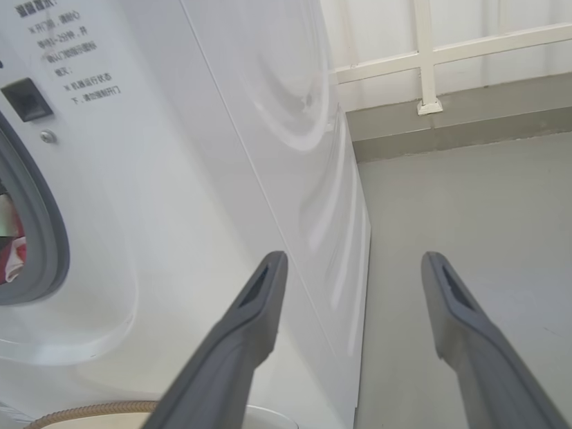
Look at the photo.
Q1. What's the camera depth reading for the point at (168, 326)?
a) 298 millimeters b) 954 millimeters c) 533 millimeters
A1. a)

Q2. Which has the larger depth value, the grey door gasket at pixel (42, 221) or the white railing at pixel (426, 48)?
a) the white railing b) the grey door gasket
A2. a)

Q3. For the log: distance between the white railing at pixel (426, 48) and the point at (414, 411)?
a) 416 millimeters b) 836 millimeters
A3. b)

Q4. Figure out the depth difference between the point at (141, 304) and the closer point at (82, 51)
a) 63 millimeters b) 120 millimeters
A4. b)

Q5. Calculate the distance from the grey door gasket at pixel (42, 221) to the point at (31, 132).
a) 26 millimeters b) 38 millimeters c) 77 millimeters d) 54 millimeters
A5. c)

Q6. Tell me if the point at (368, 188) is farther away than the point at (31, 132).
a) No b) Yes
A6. b)

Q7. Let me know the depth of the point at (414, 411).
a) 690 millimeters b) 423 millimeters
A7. b)

